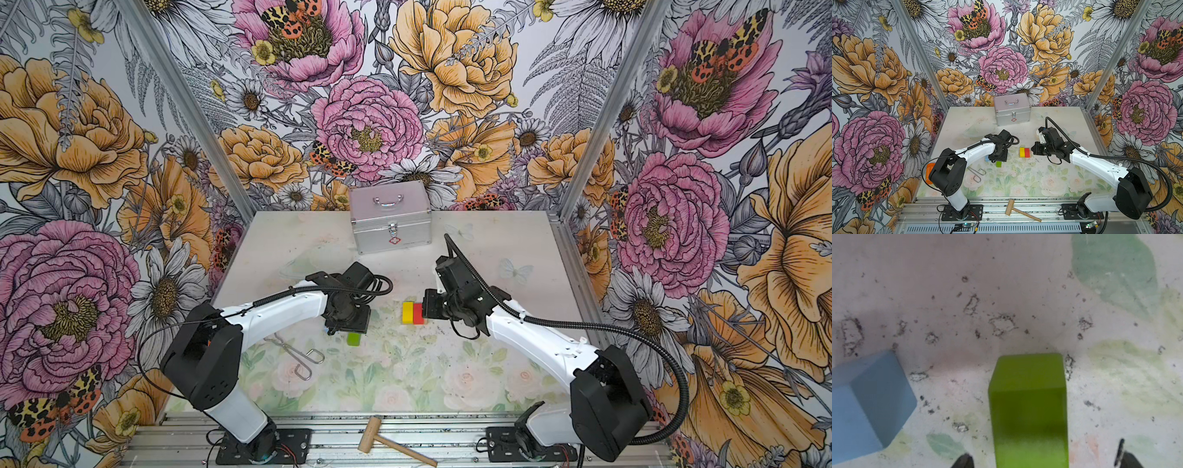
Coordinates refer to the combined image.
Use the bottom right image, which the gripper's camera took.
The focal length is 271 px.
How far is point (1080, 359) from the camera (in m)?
0.129
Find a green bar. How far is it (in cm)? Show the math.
Location: (1028, 432)
Opposite edges: (993, 439), (1067, 436)
Size in the image = sqrt((1067 - 993)^2 + (439 - 436)^2) = 74 px
Actual size ≈ 2.9 cm
Distance = focal length * actual size / size in the image = 271 * 2.9 / 74 = 10.6 cm
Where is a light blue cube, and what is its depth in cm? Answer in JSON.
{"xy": [846, 409], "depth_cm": 10.1}
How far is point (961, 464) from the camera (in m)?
0.090
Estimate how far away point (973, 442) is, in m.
0.141
